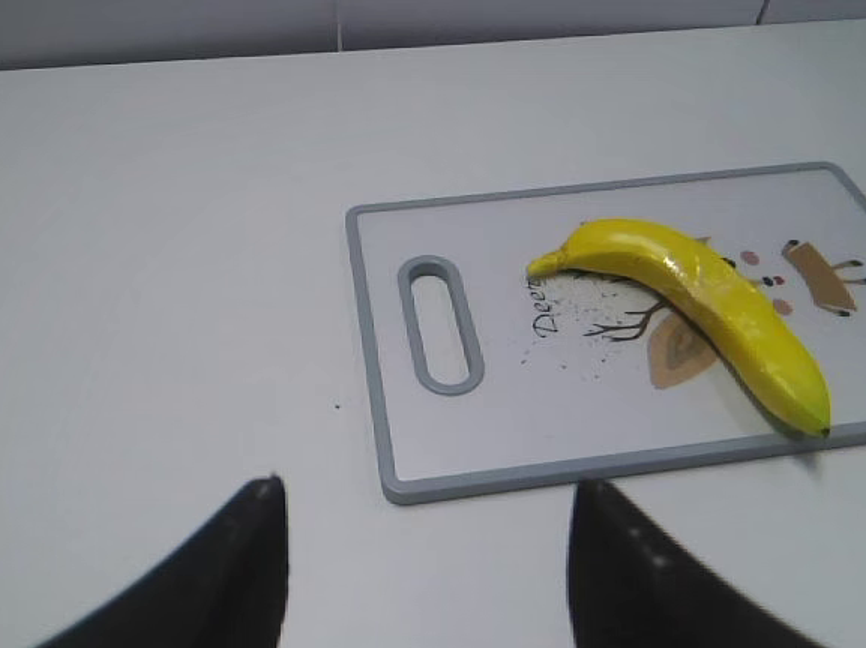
forward distance from the fingertips along the gripper's axis to the board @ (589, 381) ... 27.6 centimeters.
the board horizontal side vs hand ... Right.
